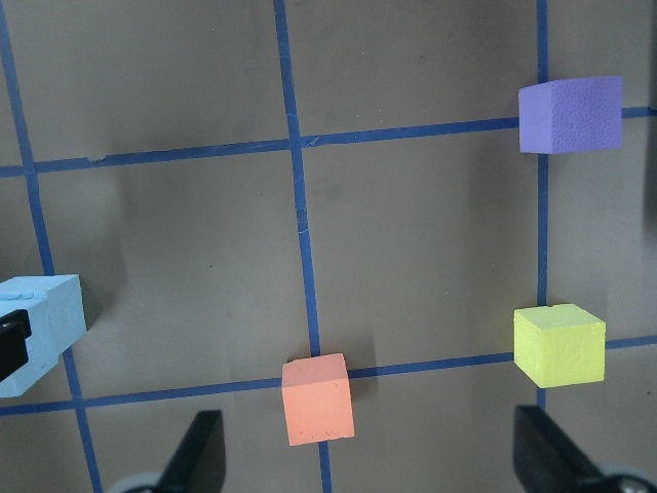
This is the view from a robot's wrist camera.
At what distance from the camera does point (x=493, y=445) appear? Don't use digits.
Fifty-two centimetres.

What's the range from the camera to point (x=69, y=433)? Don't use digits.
Forty-nine centimetres.

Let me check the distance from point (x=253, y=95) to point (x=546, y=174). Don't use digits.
Twenty-nine centimetres.

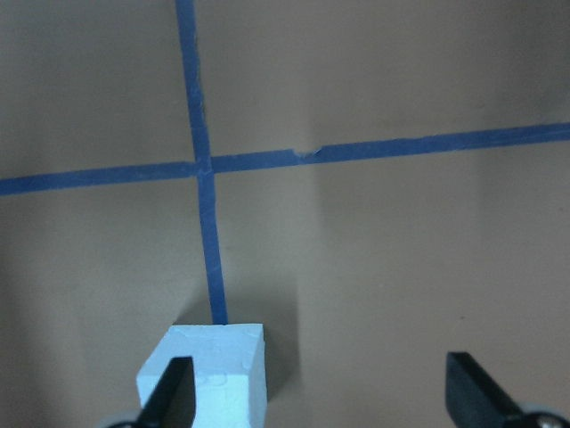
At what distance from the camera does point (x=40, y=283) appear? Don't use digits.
Twenty-seven centimetres.

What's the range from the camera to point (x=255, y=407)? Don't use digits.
Twenty-three centimetres.

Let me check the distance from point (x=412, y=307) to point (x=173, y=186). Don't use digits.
Seventeen centimetres.

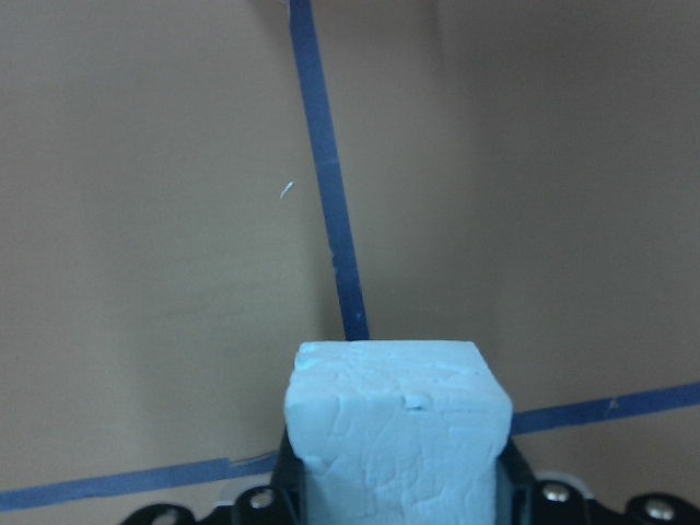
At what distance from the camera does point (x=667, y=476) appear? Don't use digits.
Twenty-two centimetres.

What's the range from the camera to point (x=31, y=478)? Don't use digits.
Twenty-two centimetres.

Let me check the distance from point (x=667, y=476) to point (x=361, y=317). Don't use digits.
Fifteen centimetres.

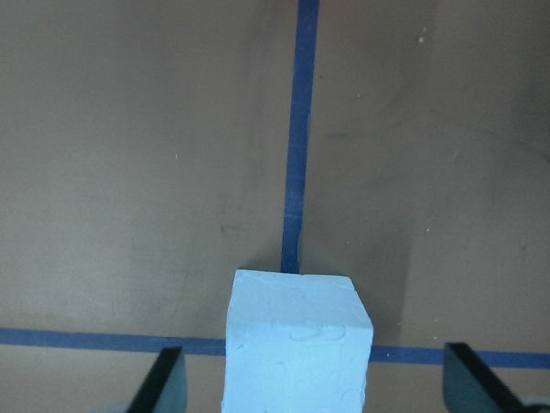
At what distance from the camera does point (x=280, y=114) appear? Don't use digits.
Twenty-one centimetres.

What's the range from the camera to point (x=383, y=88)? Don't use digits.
Twenty-one centimetres.

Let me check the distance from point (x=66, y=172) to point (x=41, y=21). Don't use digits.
Seven centimetres.

